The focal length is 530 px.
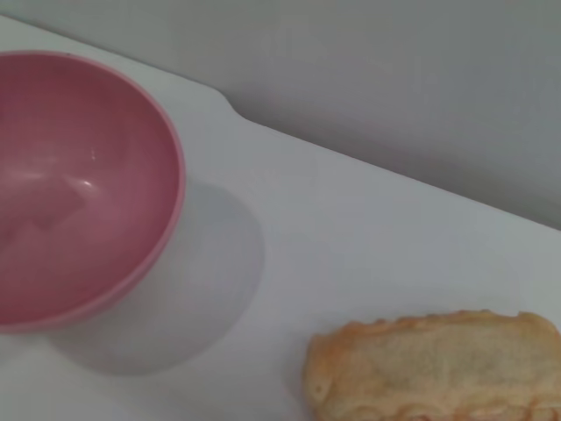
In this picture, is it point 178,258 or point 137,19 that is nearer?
point 178,258

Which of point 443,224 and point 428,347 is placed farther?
point 443,224

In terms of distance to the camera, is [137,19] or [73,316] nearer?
[73,316]

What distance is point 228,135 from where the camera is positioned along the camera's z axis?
1.425 feet

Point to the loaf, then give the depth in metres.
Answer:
[438,369], 0.255 metres

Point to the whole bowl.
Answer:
[80, 194]

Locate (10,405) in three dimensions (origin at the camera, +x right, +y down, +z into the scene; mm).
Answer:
(-144, 101, 279)

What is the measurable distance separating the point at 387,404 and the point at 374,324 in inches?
1.74

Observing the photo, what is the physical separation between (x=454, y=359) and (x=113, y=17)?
0.417 meters

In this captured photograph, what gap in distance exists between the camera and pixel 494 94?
1.128ft

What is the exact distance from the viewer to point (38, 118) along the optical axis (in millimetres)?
331

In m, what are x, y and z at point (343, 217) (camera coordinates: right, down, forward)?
(0.040, 0.004, 0.371)

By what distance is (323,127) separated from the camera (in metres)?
0.444

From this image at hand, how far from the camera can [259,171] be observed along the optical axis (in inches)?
15.88

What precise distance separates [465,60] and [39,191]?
284 mm

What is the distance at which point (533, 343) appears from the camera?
26.8 cm

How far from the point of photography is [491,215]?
37.4 centimetres

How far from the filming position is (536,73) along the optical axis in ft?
1.054

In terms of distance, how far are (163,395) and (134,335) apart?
0.137 feet
